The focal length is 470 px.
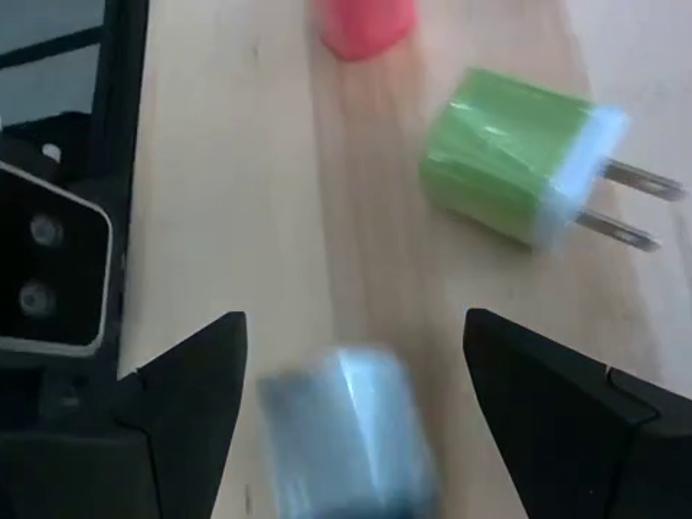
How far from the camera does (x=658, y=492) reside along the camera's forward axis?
0.056 m

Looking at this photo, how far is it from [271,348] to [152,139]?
8.5 centimetres

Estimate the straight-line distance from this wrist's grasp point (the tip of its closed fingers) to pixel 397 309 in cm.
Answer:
1.6

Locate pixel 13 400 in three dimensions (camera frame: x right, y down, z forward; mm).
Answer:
(-101, 43, 137)

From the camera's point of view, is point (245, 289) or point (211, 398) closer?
point (211, 398)

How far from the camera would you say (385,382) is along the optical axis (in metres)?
0.114

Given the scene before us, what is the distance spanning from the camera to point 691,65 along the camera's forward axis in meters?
0.123

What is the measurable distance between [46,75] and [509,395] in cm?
20.1

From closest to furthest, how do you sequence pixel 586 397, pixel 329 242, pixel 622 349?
pixel 586 397 → pixel 622 349 → pixel 329 242

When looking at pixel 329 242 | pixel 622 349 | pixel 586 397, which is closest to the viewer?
pixel 586 397

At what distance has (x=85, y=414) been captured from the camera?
6.2 cm

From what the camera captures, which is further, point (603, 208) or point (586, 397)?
point (603, 208)

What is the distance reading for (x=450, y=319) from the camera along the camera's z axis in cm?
11.9

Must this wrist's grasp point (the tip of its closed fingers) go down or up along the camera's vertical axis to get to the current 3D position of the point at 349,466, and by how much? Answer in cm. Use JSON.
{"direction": "down", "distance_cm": 2.9}

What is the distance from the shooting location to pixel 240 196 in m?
0.143

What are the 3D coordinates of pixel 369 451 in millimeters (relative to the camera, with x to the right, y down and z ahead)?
(5, 43, 105)

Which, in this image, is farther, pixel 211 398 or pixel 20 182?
pixel 20 182

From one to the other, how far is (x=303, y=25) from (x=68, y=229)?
0.324ft

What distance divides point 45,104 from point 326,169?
0.399 feet

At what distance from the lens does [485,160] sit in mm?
100

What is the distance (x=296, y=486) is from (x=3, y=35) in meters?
0.223

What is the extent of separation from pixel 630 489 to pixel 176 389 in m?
0.062

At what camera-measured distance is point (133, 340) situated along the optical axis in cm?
13.7

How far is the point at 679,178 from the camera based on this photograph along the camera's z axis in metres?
0.116

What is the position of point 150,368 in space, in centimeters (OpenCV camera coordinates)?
(-3.2, 1.8, 7.6)

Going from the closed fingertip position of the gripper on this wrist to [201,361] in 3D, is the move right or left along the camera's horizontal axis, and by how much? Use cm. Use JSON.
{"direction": "left", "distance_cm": 3.0}

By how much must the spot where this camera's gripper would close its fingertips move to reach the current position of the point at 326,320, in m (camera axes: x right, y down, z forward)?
(-0.010, -0.001, 0.016)
